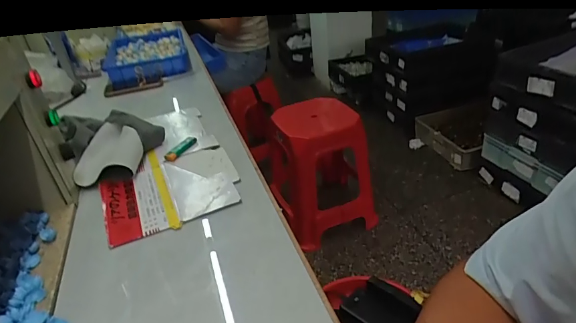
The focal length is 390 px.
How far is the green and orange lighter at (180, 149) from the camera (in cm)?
77.3
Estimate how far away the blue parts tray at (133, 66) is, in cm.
128.2
